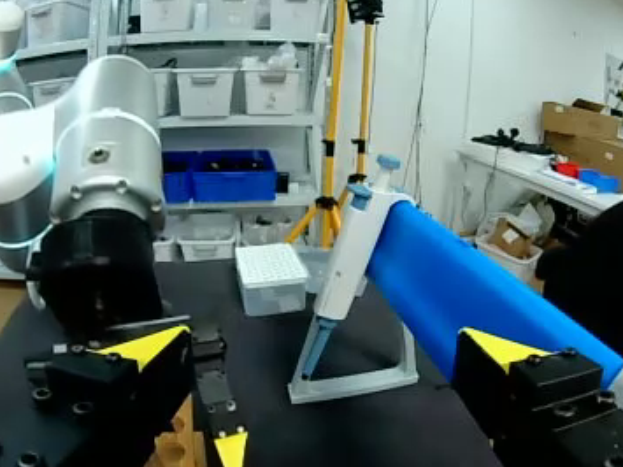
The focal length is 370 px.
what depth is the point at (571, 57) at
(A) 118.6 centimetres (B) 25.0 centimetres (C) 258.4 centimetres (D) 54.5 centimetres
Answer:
(C) 258.4 centimetres
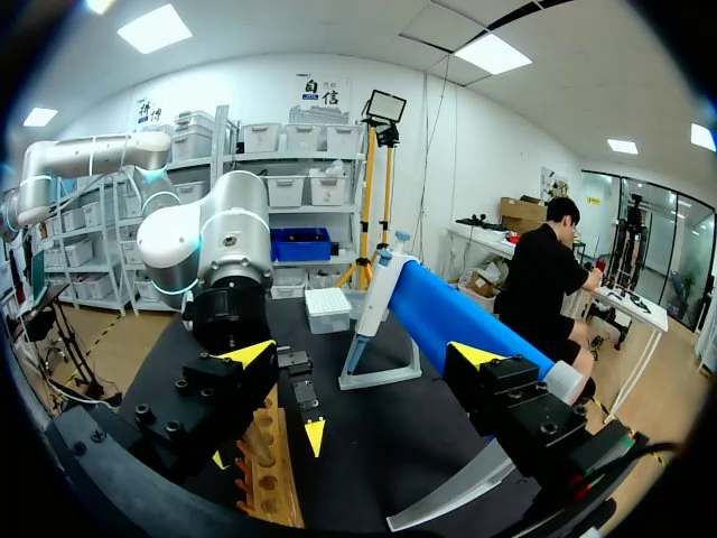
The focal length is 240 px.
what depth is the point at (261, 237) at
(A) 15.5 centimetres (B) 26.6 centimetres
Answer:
(B) 26.6 centimetres
